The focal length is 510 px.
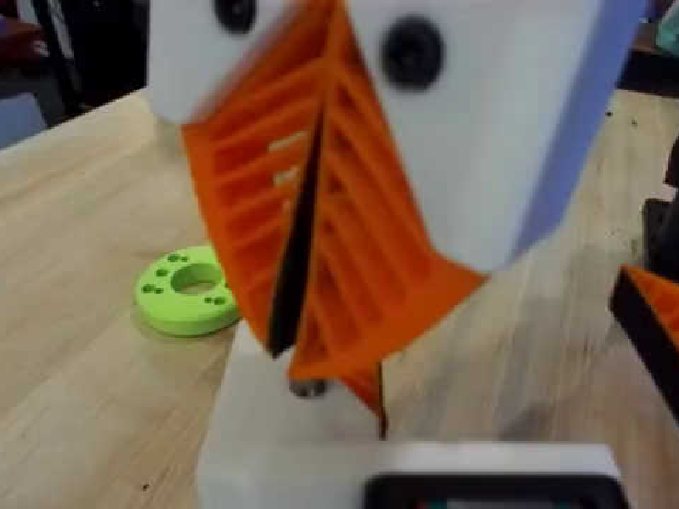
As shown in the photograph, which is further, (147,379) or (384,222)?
(147,379)

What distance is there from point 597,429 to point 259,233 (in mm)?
291

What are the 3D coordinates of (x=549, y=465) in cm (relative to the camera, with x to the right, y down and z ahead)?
(3.6, 3.7, 8.6)

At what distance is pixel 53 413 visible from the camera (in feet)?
1.103

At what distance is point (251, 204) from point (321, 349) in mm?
41

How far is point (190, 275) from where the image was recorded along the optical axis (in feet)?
1.401

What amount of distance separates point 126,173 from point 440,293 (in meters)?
0.552

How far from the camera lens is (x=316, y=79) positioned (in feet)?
0.370

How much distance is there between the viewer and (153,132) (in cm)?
67.1

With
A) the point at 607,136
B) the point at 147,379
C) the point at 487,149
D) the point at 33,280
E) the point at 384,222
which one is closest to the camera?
the point at 487,149

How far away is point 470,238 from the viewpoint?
0.293ft

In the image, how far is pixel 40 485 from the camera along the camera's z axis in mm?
299

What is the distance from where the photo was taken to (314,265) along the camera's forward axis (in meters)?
0.122

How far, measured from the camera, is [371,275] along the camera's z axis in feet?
0.371

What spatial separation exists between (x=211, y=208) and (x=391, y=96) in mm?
64

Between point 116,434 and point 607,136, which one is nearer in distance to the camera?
point 116,434

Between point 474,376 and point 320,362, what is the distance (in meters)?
0.256

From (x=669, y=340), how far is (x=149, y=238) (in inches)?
17.18

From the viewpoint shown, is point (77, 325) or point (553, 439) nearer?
point (553, 439)

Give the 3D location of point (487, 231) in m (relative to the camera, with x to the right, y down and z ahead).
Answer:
(0.026, -0.004, 0.087)

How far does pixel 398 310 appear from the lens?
0.361 ft

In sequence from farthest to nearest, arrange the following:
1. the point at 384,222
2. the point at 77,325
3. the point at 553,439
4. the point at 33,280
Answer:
the point at 33,280 > the point at 77,325 > the point at 553,439 > the point at 384,222

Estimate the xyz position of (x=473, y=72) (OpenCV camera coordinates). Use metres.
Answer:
(0.021, -0.029, 0.081)
